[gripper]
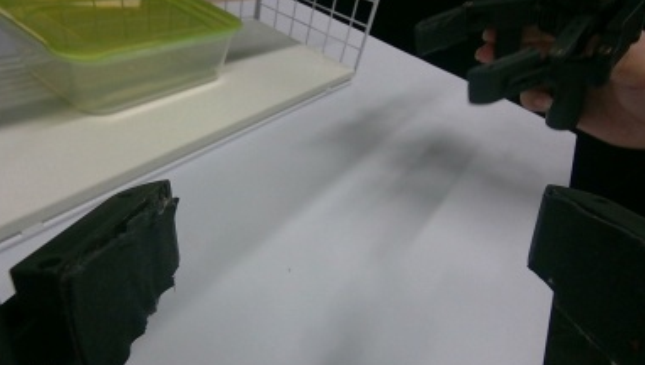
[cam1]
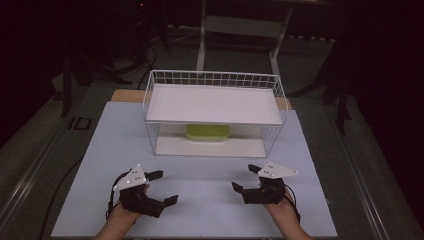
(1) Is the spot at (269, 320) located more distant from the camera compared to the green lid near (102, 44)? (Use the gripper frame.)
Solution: no
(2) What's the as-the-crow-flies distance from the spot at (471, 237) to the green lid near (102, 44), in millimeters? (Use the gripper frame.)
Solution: about 279 mm
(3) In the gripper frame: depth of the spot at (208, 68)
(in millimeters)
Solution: about 303 mm
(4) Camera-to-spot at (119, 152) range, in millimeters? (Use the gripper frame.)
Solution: about 222 mm
